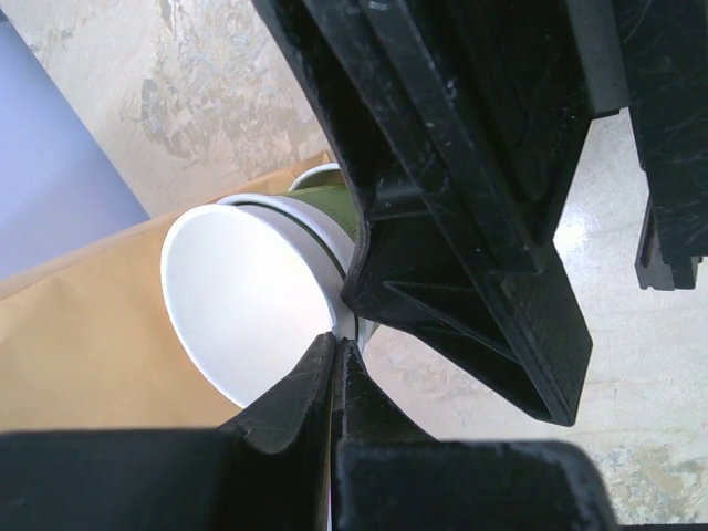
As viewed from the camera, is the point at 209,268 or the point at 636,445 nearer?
the point at 209,268

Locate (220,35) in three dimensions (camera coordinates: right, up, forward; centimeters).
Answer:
(-10.8, 17.9, 32.8)

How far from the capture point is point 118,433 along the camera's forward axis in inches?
1.30

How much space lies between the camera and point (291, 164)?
350 millimetres

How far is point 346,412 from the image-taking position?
8.0 centimetres

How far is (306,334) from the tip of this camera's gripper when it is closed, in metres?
0.031

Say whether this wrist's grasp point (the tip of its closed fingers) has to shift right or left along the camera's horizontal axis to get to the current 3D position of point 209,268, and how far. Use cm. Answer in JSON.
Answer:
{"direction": "left", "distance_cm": 5.2}

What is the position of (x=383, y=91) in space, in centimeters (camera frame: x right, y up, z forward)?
(0.2, 1.8, 4.5)

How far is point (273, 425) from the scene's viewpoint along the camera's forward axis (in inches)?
2.84

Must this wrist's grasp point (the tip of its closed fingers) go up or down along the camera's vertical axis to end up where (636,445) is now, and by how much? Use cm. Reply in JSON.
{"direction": "down", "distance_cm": 11.0}

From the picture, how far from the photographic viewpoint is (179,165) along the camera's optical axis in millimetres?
404

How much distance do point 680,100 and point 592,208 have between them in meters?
0.231

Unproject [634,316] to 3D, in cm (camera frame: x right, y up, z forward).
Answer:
(18.3, -3.2, 28.6)

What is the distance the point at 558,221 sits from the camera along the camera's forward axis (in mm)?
63

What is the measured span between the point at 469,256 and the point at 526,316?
0.72 inches

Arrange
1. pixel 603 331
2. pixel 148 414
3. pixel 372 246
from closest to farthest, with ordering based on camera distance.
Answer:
1. pixel 372 246
2. pixel 148 414
3. pixel 603 331

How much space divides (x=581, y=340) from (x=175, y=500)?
3.48 inches

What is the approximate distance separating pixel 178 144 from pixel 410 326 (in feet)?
1.135

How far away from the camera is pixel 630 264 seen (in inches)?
10.75

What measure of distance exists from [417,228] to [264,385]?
0.117m

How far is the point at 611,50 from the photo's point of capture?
65 millimetres

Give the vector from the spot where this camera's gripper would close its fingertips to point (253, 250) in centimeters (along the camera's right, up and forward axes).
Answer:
(-3.4, 3.2, 2.1)

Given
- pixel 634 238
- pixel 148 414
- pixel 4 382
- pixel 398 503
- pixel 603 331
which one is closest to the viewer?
pixel 398 503

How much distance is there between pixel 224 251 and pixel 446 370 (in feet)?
0.849

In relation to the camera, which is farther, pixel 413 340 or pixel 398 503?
pixel 413 340

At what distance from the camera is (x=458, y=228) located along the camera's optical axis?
0.057m

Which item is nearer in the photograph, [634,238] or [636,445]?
[634,238]
